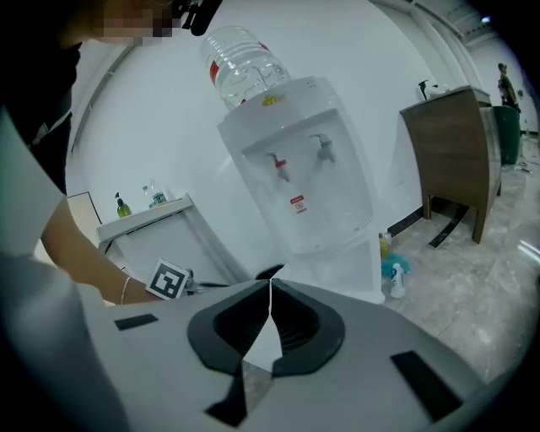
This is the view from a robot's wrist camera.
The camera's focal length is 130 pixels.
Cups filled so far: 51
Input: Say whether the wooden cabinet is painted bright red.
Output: No, the cabinet is brown.
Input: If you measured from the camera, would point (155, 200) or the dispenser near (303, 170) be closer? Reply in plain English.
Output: Weighing point (155, 200) against the dispenser near (303, 170) for camera distance, the nearer is the dispenser near (303, 170).
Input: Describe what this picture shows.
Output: A gripper's wide-angle camera looks at a white water dispenser with a large clear bottle on top, with a wooden cabinet to the right and a white ledge holding bottles to the left.
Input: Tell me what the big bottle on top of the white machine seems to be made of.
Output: Clear plastic
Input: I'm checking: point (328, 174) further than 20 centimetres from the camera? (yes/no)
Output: yes
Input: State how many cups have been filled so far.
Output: So far, 51 cups have been filled.
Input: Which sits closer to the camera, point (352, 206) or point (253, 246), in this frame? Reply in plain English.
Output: Weighing point (352, 206) against point (253, 246) for camera distance, the nearer is point (352, 206).
